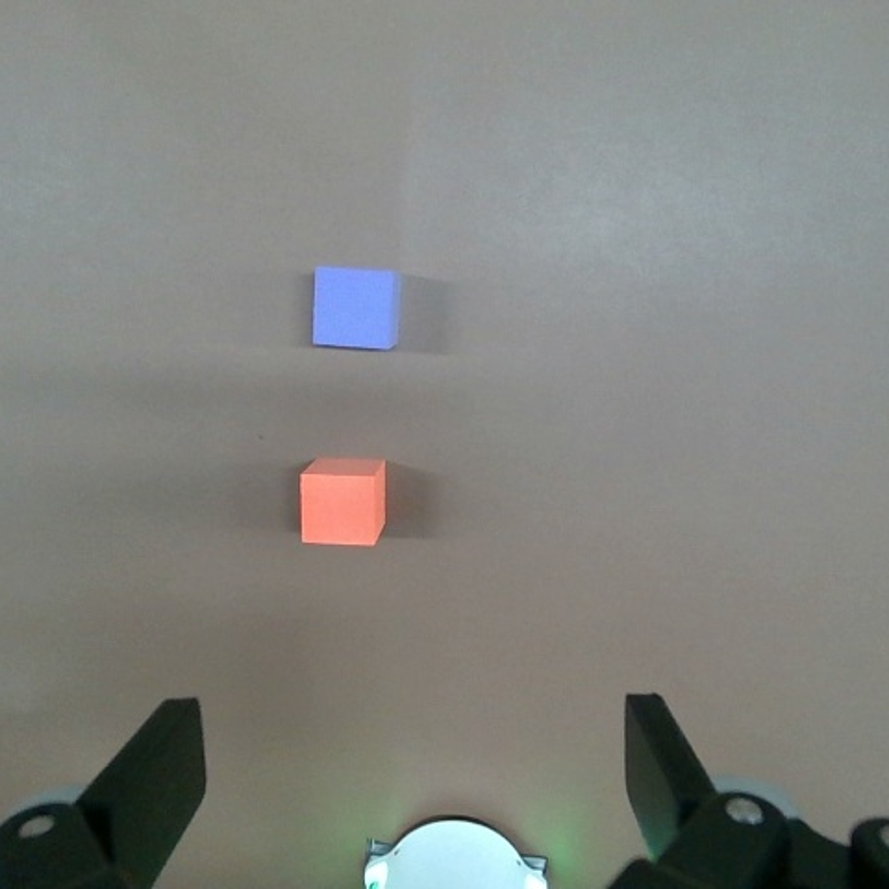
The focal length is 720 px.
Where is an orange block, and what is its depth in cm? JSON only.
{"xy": [343, 491], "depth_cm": 59.1}
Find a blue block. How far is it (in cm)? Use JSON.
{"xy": [356, 300], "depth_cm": 55.8}
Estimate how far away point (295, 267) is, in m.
0.613
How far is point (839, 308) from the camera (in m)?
0.599
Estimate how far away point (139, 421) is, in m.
0.651
